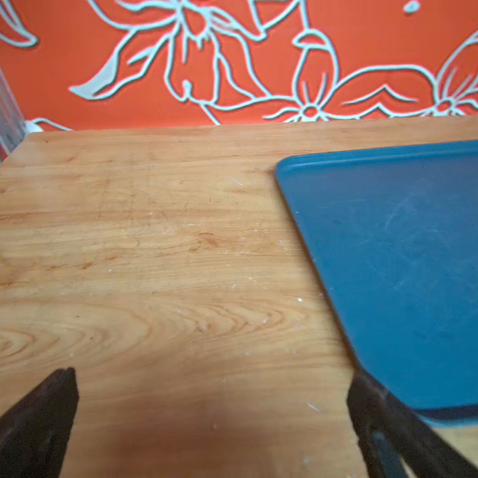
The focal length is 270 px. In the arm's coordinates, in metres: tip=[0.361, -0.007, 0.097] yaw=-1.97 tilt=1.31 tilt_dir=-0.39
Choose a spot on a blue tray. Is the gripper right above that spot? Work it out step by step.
Blue tray: at (447, 265)
Going straight down, the gripper lands at: (218, 444)
Error right in the image ≈ 0.193 m
Error up in the image ≈ 0.112 m
Image right, in the arm's axes = (cos(yaw), sin(yaw)) = (cos(-1.97), sin(-1.97)) = (-0.389, -0.921)
Image up, in the arm's axes = (-sin(yaw), cos(yaw)) = (0.921, -0.389)
Move = error right · image right + error up · image up = 0.193 · (-0.389, -0.921) + 0.112 · (0.921, -0.389) = (0.028, -0.221) m
New position = tip + move = (0.361, -0.007) + (0.028, -0.221) = (0.389, -0.228) m
Distance to move = √(0.028² + (-0.221)²) = 0.223 m
Lined up (within 0.02 m)? 0.223 ≥ 0.02, so no
